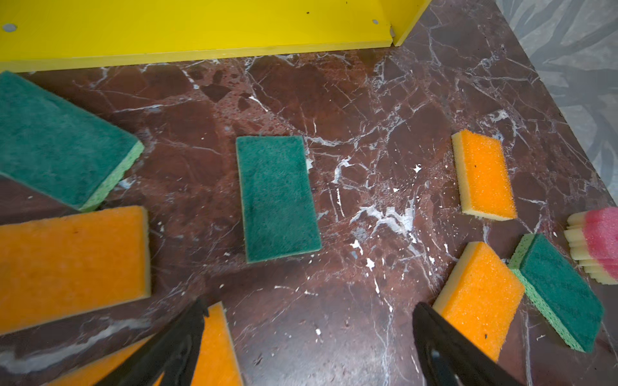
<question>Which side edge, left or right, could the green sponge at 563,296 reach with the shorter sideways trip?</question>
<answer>right</answer>
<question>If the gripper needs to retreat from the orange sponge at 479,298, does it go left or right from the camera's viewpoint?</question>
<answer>left</answer>
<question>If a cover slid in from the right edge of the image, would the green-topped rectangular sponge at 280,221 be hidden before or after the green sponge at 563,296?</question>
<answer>after</answer>
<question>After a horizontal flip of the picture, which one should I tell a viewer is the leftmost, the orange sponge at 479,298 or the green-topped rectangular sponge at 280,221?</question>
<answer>the orange sponge</answer>
